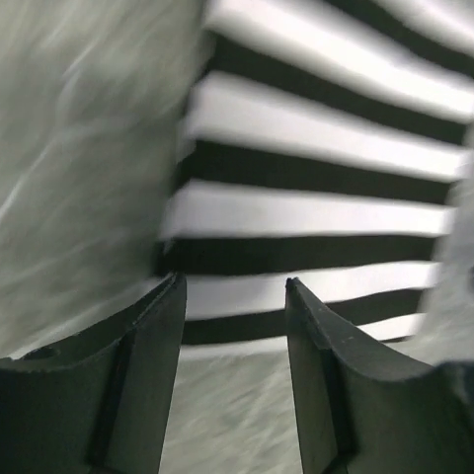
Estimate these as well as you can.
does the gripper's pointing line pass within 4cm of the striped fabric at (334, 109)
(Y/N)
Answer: N.
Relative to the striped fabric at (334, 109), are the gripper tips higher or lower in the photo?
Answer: Lower.
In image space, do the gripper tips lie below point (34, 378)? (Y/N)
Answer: N.
